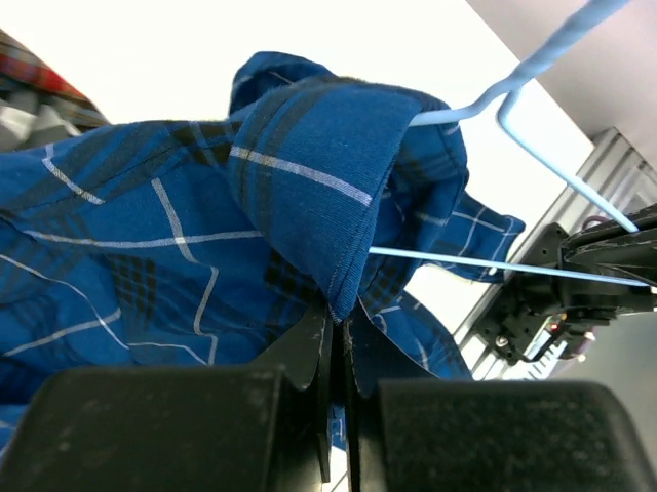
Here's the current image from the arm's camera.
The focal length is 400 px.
depth reading for the spot at pixel (75, 328) = 26.7 cm
depth at the spot at pixel (579, 321) = 42.1 cm
range to the spot at pixel (182, 92) = 43.8 cm
the spot at pixel (13, 141)/the spot at pixel (508, 228) farther from lens = the spot at pixel (508, 228)
distance camera to the spot at pixel (476, 211) = 46.9 cm
the spot at pixel (604, 58) distance from lens = 54.8 cm
the spot at pixel (604, 58) to the spot at pixel (476, 211) straight line = 31.1 cm
